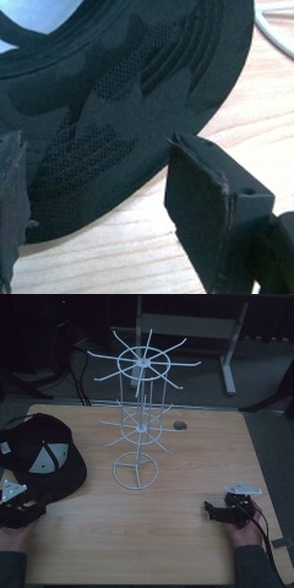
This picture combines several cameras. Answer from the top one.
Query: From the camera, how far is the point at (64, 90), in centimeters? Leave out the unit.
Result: 14.2
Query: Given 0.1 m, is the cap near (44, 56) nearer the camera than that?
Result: no
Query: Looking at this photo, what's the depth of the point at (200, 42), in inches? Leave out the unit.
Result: 7.1
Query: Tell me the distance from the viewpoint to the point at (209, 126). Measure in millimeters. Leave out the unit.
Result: 213
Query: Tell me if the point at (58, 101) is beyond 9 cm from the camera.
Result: yes
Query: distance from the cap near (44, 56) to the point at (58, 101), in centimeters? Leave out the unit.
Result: 1.9
